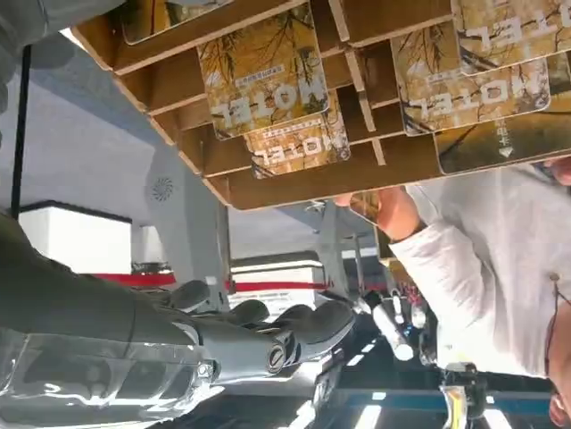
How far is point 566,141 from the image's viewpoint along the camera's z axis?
15.5 centimetres

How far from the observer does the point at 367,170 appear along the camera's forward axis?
20.8cm

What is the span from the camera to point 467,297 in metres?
0.747

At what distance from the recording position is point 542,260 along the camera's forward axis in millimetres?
778

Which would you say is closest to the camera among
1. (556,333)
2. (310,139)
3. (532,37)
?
(532,37)

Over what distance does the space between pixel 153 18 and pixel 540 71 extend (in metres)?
0.147

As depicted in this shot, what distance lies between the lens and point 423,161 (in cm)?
19.6

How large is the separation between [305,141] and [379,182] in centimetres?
4.5

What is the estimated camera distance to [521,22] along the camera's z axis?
0.128 meters

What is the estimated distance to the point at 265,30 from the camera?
15.3cm

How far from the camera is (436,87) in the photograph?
15.6 centimetres

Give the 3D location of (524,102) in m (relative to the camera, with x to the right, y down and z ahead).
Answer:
(0.088, -0.041, 0.149)

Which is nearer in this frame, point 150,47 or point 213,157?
point 150,47

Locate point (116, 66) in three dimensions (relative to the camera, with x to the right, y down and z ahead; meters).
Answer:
(-0.072, -0.063, 0.158)

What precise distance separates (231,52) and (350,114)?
6.5 cm

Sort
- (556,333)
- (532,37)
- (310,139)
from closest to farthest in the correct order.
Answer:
(532,37) < (310,139) < (556,333)

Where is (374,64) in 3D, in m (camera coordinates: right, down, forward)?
(0.038, -0.064, 0.169)

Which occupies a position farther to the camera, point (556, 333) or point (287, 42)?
point (556, 333)

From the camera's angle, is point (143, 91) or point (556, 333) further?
point (556, 333)

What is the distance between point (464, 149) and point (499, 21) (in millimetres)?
53

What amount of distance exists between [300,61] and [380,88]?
0.039 meters

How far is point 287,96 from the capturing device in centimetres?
15.4

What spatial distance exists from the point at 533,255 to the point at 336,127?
0.759 meters
